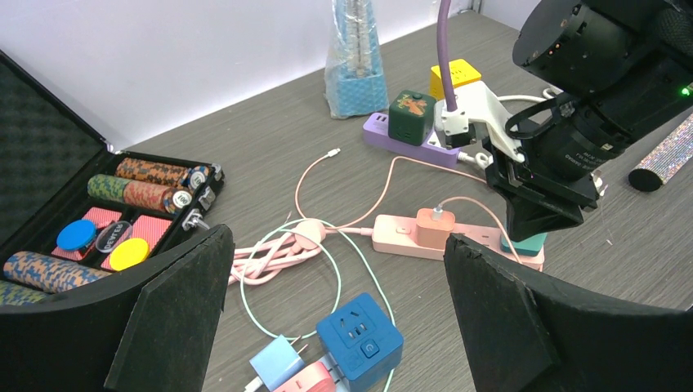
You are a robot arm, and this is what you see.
What depth would a depth sensor at the camera report for the surface at <328, 160>? In centimeters, please. Number only.
58.3
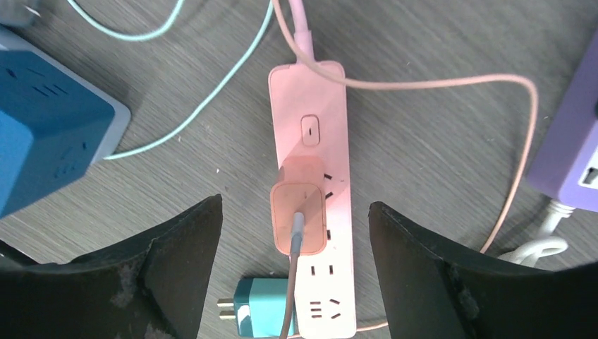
What depth would a depth sensor at the camera report for the surface at <154, 114>? In centimeters, please. Number only.
21.2
